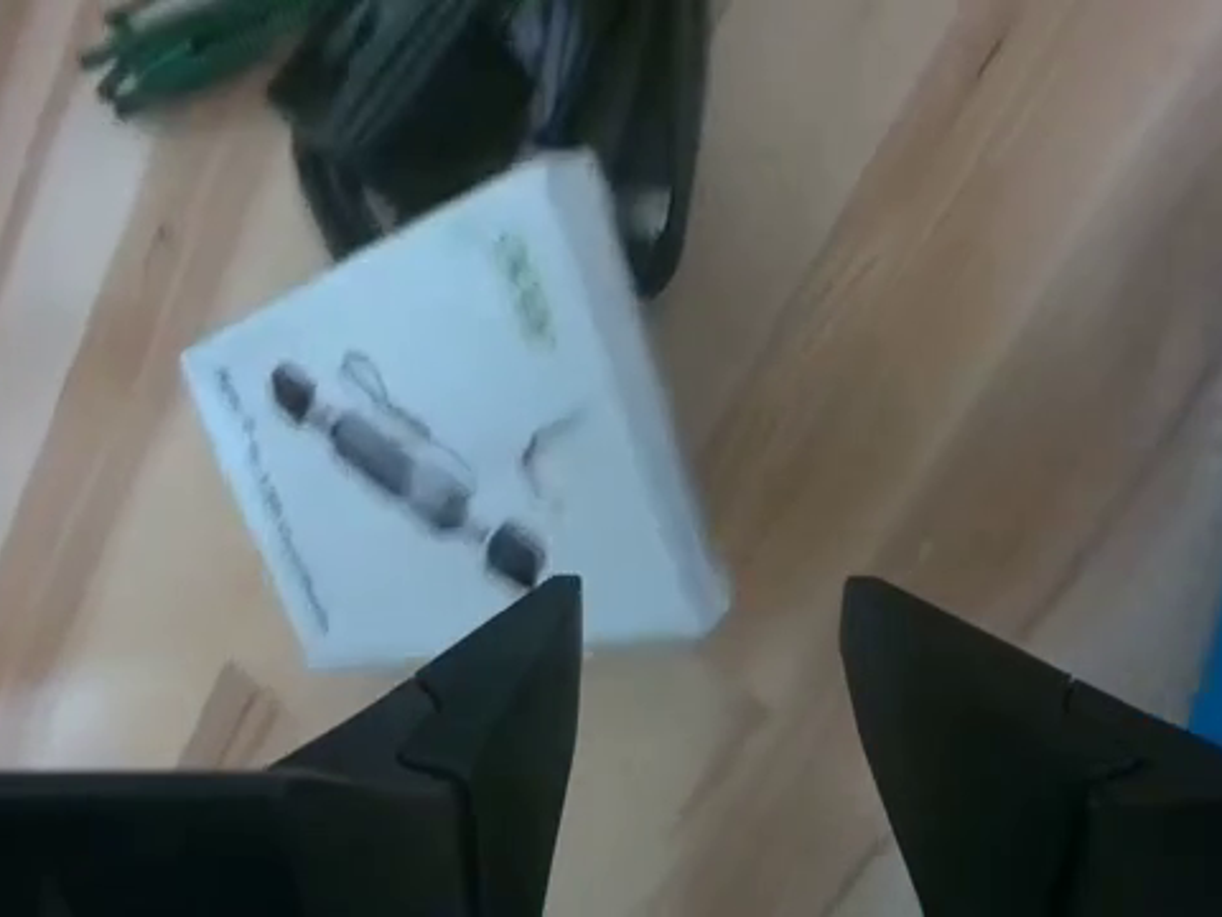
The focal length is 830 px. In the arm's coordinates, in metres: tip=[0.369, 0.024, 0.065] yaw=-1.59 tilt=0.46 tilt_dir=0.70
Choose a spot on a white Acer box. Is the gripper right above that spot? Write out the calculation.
White Acer box: pixel (434, 408)
Spot straight below the gripper: (792, 541)
Gap right in the image ≈ -0.062 m
Gap up in the image ≈ 0.028 m
Image right, in the arm's axes = (cos(yaw), sin(yaw)) = (cos(-1.59), sin(-1.59)) = (-0.019, -1.000)
Image up, in the arm's axes = (-sin(yaw), cos(yaw)) = (1.000, -0.019)
Move = gap right × image right + gap up × image up = -0.062 × (-0.019, -1.000) + 0.028 × (1.000, -0.019) = (0.029, 0.061) m
New position = tip + move = (0.369, 0.024) + (0.029, 0.061) = (0.398, 0.085) m
Length of the move = √(0.029² + 0.061²) = 0.068 m
Lined up (within 0.02 m)? 0.068 ≥ 0.02, so no
